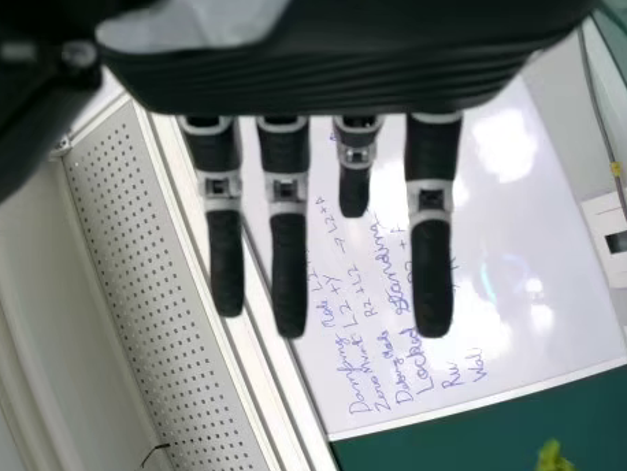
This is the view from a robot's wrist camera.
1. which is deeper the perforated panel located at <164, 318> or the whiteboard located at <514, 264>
the perforated panel
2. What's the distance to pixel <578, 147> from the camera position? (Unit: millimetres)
732 millimetres
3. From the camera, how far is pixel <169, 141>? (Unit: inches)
53.1 inches
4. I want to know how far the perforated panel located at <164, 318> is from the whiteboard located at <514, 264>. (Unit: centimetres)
101.3 centimetres
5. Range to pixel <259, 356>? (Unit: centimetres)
123.6 centimetres
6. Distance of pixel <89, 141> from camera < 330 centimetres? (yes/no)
yes
